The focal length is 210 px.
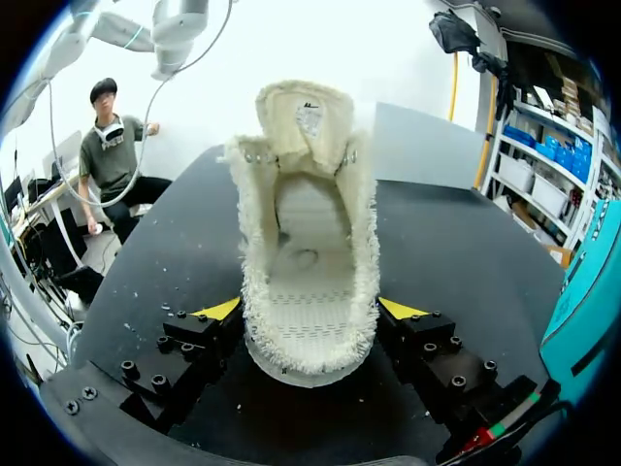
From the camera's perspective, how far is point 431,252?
0.617 feet

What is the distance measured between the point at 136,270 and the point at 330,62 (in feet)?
5.512

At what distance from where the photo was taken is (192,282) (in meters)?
0.142

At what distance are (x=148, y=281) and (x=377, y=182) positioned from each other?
1.177 feet

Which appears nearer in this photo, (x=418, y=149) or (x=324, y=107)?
(x=324, y=107)

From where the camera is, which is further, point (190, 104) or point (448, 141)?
point (190, 104)

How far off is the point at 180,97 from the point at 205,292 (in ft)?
5.555

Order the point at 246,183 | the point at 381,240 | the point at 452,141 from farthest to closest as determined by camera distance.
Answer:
the point at 452,141, the point at 381,240, the point at 246,183

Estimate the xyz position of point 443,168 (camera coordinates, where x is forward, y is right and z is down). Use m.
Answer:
(0.346, 0.274, -0.128)

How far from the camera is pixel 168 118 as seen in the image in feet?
3.788

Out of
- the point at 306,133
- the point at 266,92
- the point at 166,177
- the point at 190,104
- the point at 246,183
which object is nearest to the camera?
the point at 246,183

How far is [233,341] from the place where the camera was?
0.085 m

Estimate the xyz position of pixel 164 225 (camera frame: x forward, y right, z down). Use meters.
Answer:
(0.204, -0.179, -0.006)

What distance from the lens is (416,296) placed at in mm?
143

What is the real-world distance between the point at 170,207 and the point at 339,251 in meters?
0.243

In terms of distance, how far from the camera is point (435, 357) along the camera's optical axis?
0.176ft

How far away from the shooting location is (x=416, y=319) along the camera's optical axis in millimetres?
75

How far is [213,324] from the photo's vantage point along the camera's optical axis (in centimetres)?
7.2

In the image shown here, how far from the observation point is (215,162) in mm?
419

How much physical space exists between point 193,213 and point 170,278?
0.369ft

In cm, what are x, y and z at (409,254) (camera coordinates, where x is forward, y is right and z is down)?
(18.5, 9.7, 2.4)

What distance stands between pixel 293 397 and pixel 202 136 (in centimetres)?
170.7

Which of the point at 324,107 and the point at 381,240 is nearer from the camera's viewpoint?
the point at 324,107
